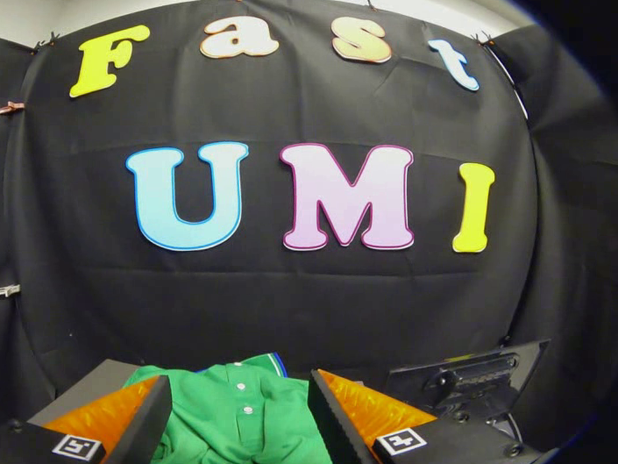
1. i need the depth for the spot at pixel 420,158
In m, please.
0.752 meters
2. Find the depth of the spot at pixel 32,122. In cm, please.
52.3 centimeters
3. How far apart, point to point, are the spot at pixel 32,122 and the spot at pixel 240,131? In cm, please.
74.8 centimeters
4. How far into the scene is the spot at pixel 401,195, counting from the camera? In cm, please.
75.5 centimeters
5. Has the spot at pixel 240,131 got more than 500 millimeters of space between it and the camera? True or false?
True
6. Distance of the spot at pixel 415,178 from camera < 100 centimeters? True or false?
True
